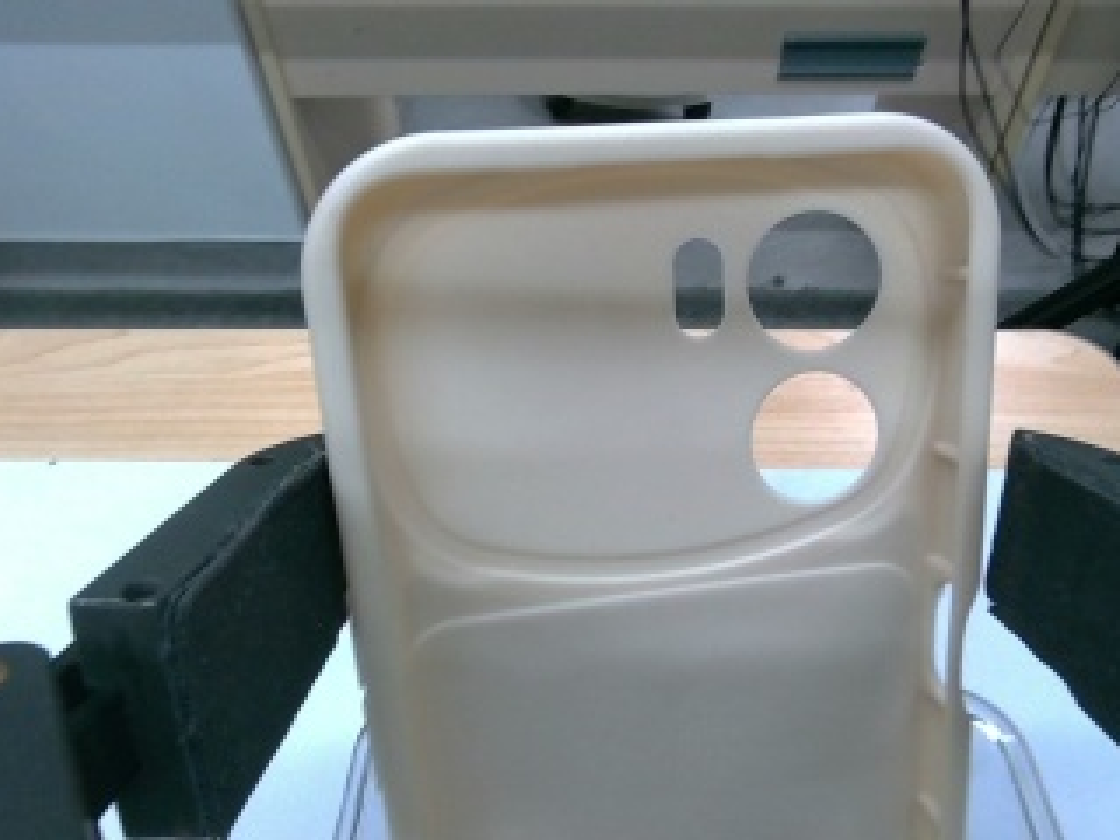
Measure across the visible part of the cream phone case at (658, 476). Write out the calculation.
True size ≈ 7.2 cm
Edge pixels: (330, 476), (985, 476)
Size in the image = 985 - 330 = 655 px
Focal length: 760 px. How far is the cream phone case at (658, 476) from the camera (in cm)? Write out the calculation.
Distance from the camera = focal length × true size / size in the image = 760 × 7.2 / 655 = 8.4 cm
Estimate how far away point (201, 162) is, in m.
1.272
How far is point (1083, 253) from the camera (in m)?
1.406
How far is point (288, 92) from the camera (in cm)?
121.6
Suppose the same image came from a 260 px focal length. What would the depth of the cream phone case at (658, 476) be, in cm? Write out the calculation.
Distance from the camera = focal length × true size / size in the image = 260 × 7.2 / 655 = 2.9 cm
